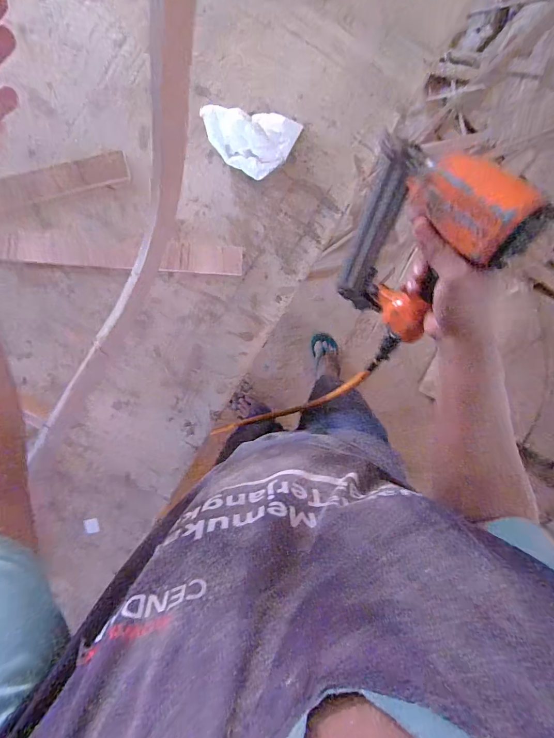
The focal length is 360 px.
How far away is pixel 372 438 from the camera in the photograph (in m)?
0.633

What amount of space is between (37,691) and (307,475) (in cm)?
23.8

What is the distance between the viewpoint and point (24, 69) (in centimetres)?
62.9

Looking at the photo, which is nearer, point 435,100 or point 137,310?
point 137,310

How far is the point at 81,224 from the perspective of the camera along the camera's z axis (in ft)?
2.103

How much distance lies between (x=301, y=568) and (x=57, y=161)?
0.762 metres

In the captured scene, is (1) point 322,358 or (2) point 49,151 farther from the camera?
(1) point 322,358

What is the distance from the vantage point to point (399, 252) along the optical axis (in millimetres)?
398

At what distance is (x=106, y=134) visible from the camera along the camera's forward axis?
64.6 cm

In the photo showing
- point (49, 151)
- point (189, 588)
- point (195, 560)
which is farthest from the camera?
point (49, 151)

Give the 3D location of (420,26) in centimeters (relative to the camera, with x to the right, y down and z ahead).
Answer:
(26.1, -62.3, 66.0)

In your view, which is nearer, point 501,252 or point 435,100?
point 501,252

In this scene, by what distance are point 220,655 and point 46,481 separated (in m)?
0.586

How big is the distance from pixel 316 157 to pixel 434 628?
2.341 ft

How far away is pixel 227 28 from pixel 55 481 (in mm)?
864

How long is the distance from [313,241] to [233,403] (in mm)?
881

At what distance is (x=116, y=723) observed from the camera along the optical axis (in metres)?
0.171

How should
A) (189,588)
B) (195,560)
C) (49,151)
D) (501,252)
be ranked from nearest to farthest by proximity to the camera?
1. (189,588)
2. (195,560)
3. (501,252)
4. (49,151)

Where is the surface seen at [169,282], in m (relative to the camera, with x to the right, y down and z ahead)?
(-0.193, -0.157, 0.655)

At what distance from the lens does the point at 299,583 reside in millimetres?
224

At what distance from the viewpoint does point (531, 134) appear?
1.477m

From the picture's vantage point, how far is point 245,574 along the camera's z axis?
23.8 centimetres

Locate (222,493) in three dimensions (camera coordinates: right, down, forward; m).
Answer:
(-0.052, 0.118, 0.345)
